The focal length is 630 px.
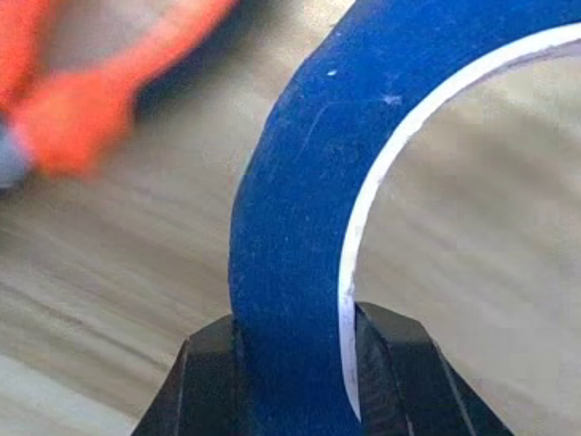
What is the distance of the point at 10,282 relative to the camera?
0.15 meters

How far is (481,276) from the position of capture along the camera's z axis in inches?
6.55

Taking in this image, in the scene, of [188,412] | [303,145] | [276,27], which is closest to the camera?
[188,412]

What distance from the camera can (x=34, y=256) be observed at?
0.15m

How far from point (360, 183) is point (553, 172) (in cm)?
10.0

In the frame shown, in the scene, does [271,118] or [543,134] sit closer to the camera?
[271,118]

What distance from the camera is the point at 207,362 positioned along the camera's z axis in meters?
0.08

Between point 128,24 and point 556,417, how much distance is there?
0.493 ft

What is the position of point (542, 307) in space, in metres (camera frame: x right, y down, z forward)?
(0.066, 0.024, 0.169)

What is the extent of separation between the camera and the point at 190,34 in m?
0.16

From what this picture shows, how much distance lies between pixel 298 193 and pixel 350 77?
1.9cm

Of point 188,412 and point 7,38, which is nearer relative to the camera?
point 188,412

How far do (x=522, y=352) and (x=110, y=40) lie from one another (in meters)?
0.13

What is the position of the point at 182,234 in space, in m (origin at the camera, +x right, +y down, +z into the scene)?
(-0.028, 0.004, 0.162)

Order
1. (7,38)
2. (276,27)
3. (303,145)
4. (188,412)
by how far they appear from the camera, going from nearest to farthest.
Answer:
(188,412) < (303,145) < (7,38) < (276,27)

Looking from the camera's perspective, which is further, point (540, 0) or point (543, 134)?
point (543, 134)

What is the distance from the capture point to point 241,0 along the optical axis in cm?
16.5

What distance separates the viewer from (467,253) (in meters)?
0.17

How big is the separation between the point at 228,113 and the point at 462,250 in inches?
2.77

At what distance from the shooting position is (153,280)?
0.16 metres

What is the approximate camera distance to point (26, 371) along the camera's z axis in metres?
0.15

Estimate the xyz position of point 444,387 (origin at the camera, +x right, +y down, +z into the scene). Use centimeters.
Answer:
(1.8, 2.0, 7.5)

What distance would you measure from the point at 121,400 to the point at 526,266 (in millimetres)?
111
